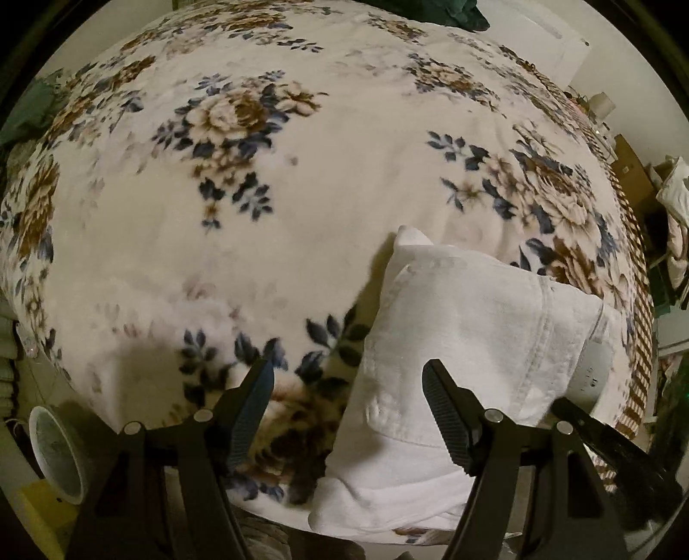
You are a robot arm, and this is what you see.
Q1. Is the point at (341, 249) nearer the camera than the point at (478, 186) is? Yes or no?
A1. Yes.

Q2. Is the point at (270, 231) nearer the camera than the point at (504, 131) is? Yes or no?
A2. Yes.

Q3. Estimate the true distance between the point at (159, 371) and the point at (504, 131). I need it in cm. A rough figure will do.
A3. Around 53 centimetres.

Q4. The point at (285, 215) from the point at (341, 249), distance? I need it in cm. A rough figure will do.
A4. Around 5 centimetres.

